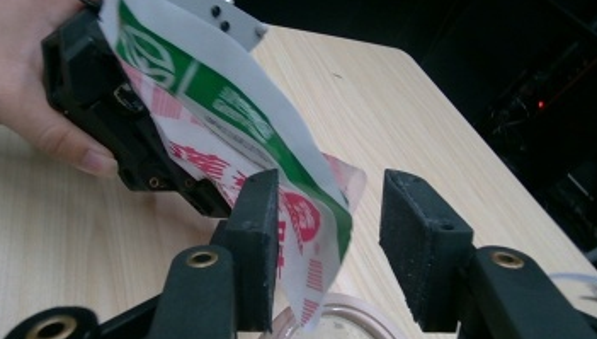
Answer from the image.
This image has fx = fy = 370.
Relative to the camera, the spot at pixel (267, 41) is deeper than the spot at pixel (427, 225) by 43 cm.
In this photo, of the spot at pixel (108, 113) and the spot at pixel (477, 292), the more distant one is the spot at pixel (108, 113).
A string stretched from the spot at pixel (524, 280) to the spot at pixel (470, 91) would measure 166 cm.
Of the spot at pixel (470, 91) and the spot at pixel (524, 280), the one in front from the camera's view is the spot at pixel (524, 280).
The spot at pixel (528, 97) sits 181 cm from the camera.
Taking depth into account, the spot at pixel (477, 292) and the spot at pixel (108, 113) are 17 cm apart.
